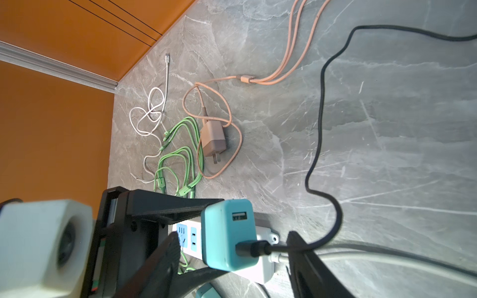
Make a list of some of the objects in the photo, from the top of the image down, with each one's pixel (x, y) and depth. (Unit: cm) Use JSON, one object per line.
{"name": "white cable", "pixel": [159, 109], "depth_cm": 45.0}
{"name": "green cable", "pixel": [190, 180], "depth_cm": 33.5}
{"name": "white cable", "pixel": [281, 258], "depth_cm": 20.7}

